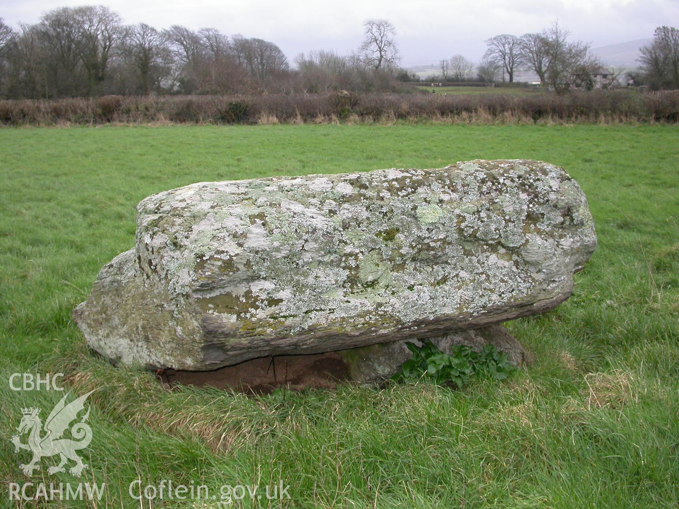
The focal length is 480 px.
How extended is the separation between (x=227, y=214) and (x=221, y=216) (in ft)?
0.13

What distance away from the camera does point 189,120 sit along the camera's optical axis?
25375 millimetres

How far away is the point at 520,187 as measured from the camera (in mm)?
3658

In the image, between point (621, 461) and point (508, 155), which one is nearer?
point (621, 461)

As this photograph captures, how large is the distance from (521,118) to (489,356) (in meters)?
21.7

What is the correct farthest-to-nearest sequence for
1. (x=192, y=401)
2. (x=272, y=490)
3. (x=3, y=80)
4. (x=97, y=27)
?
1. (x=97, y=27)
2. (x=3, y=80)
3. (x=192, y=401)
4. (x=272, y=490)

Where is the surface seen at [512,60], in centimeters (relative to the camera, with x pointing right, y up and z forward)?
(1649, 1848, 4550)

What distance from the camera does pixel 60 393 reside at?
3188 millimetres

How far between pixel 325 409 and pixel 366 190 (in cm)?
157

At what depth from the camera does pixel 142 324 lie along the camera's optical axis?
331cm

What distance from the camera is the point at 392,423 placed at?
2.82 m

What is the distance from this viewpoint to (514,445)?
257 centimetres

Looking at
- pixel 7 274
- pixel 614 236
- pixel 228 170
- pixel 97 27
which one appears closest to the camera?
pixel 7 274

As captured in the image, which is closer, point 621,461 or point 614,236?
point 621,461

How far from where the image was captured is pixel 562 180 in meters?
3.75

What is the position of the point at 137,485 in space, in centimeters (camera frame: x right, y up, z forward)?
(-104, -119, 247)

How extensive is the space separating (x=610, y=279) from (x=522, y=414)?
12.0 feet

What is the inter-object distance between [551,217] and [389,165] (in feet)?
31.7

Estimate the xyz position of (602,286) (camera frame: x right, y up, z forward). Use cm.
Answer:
(306, -37, 557)

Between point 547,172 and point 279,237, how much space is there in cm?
219

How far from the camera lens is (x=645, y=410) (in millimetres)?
2736

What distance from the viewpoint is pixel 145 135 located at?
64.9 feet

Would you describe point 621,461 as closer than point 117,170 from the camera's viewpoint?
Yes
